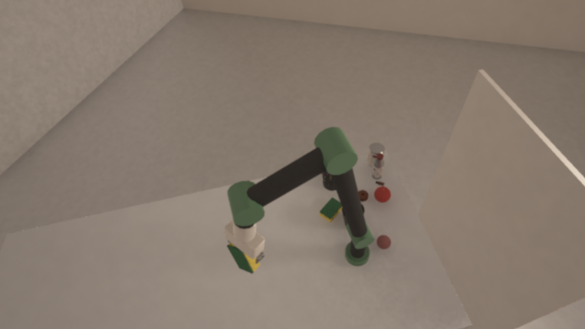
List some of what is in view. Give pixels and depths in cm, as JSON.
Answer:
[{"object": "bottle", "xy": [378, 166], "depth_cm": 141.4}, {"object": "ball", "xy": [383, 241], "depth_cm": 124.3}, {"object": "sponge", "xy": [330, 209], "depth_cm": 137.9}]

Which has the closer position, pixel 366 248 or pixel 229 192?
pixel 229 192

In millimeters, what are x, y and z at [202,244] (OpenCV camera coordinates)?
(-386, 344, 1388)

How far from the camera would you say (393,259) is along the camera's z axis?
1249mm

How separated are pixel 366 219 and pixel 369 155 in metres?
0.31

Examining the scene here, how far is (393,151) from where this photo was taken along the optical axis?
2.77 meters

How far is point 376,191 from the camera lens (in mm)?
1385

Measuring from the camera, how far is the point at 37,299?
1.32 metres

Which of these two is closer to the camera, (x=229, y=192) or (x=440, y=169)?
(x=229, y=192)

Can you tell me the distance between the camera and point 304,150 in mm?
2888

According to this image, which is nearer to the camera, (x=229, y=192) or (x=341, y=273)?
(x=229, y=192)

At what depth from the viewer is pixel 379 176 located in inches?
57.89

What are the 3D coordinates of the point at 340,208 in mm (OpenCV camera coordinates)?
(214, 196, 1395)

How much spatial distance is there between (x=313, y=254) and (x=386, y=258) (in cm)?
29.4

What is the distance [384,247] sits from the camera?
1.25 meters

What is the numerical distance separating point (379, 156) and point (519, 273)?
0.77 meters

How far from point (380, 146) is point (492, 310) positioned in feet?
3.37

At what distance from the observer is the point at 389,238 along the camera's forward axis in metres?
1.25
